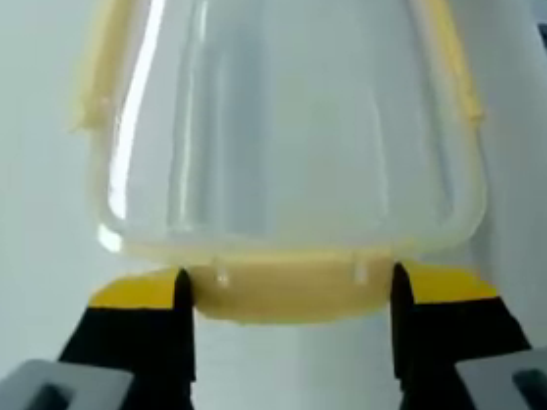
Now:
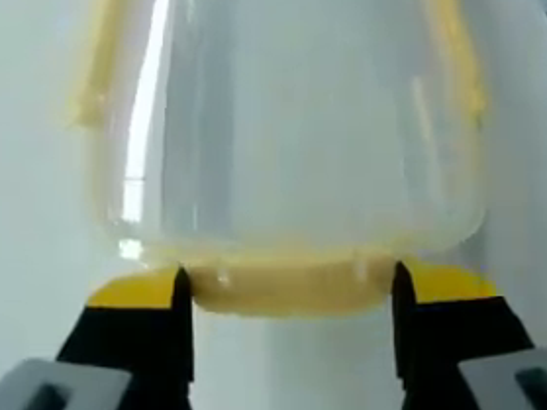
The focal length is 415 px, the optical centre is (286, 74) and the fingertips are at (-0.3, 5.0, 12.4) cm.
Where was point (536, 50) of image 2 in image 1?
[531, 70]
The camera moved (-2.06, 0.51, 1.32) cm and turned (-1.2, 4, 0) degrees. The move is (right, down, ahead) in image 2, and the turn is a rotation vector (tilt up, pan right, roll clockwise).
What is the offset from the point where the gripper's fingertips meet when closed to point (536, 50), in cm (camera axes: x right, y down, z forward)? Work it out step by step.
In image 1: (531, 70)
Lens distortion: too large to triangulate
Estimated depth: about 23.3 cm
Right of the camera: about 16.2 cm
Down from the camera: about -1.6 cm
From the fingertips = (right, down, depth) - fingertips = (16.2, -1.6, 23.3) - (-0.3, 5.0, 12.4) = (16.5, -6.6, 10.9) cm
Between the fingers? no
